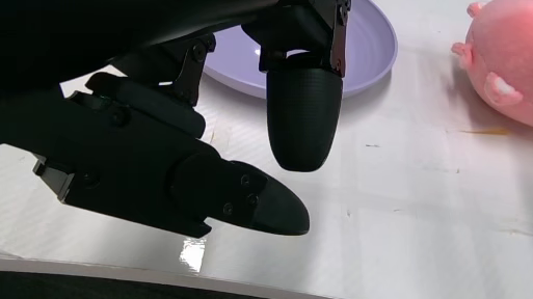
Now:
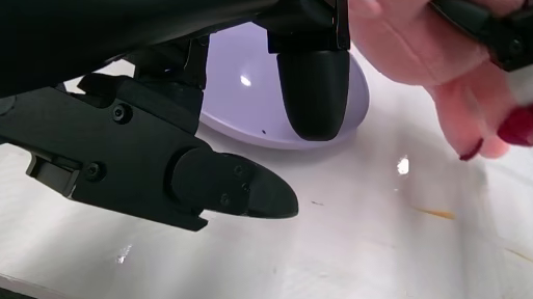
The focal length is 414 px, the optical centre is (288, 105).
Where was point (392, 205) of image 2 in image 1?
[443, 133]
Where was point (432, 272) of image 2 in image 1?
[498, 187]
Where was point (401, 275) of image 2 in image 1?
[469, 196]
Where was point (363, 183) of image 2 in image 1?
[410, 118]
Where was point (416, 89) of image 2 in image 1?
[439, 20]
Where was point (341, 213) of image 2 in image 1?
[397, 150]
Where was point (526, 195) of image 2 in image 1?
out of view
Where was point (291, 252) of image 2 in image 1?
[360, 194]
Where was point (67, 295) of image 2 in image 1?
[166, 270]
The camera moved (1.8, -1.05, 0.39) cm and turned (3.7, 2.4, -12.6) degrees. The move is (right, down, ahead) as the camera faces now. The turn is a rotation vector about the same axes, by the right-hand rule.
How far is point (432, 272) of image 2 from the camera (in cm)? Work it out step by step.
Match in image 1: (498, 187)
Lens distortion: small
Corrected for the turn = (498, 187) rotated by (-3.7, -2.4, 12.6) degrees = (455, 255)
Parallax in x = 455 - 432 = 23 px
Pixels from centre = 455 - 288 = 167 px
Depth = (focal length * move right - pixels from centre * move ahead) / parallax = (414 * 1.8 - 167 * 0.39) / 23 = (745.2 - 65.13) / 23 = 680.07 / 23 = 29.6 cm
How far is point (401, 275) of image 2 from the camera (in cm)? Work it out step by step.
Match in image 1: (469, 196)
Lens distortion: small
Corrected for the turn = (469, 196) rotated by (-3.7, -2.4, 12.6) degrees = (425, 258)
Parallax in x = 425 - 401 = 24 px
Pixels from centre = 425 - 288 = 137 px
Depth = (focal length * move right - pixels from centre * move ahead) / parallax = (414 * 1.8 - 137 * 0.39) / 24 = (745.2 - 53.43) / 24 = 691.77 / 24 = 28.8 cm
